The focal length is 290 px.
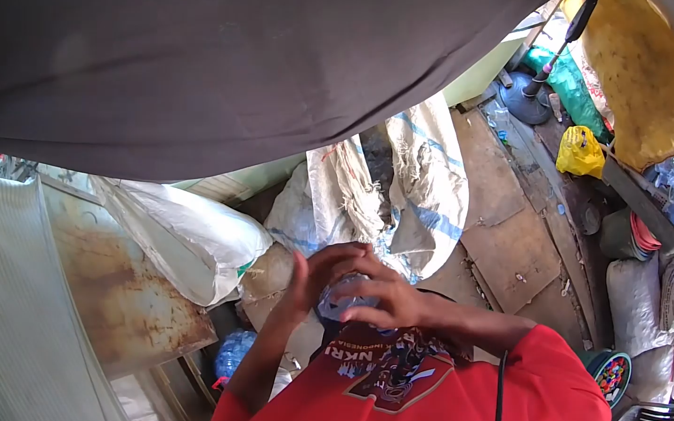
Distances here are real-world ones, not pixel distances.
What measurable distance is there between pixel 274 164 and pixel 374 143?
477 millimetres

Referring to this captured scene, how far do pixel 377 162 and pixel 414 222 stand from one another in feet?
1.15

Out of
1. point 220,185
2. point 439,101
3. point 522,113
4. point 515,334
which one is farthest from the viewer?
point 522,113

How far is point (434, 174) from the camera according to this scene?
99.1 centimetres

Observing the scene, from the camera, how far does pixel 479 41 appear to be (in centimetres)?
76.2

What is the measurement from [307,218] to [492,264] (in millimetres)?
976

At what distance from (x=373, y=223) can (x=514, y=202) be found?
89.9 cm

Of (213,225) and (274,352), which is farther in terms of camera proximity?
(213,225)

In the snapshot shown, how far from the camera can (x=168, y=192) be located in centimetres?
86.8

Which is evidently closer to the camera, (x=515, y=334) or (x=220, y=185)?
(x=515, y=334)

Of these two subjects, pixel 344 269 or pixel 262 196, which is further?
pixel 262 196

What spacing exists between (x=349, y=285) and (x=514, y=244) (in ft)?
4.55

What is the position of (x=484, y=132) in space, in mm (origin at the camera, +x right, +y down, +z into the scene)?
(840, -441, 1454)

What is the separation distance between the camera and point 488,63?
1.15 metres

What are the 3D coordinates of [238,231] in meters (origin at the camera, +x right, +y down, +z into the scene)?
(-0.368, 0.079, 1.036)

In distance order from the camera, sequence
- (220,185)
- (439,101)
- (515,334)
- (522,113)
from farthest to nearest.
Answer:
(522,113) → (220,185) → (439,101) → (515,334)

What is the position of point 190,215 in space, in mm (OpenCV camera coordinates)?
(-484, 22, 867)

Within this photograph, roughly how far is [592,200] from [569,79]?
0.80m

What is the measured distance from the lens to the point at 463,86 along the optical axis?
4.361 feet

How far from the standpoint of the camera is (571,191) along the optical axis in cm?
133.8

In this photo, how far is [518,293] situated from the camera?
127.9 cm

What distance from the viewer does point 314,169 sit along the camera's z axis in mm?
953

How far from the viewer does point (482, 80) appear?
4.254 ft
